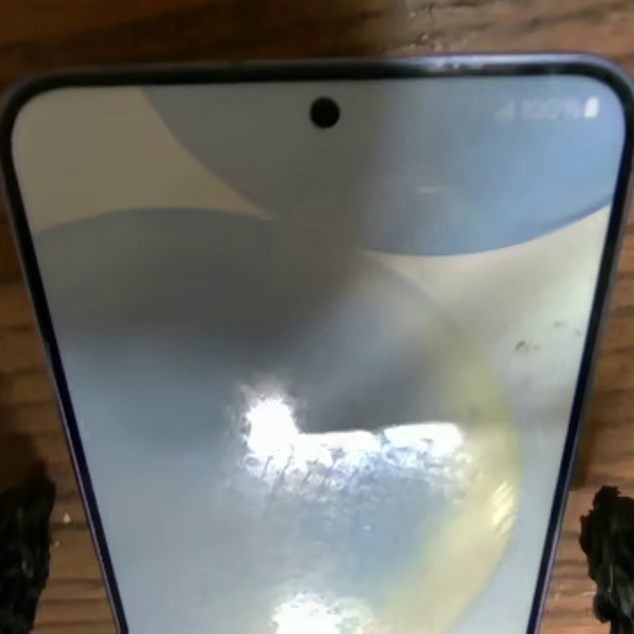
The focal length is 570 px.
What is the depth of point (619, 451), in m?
0.100
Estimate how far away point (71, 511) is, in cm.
9.7
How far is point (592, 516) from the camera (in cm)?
9.9
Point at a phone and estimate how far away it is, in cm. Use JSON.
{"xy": [317, 231], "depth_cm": 7.6}
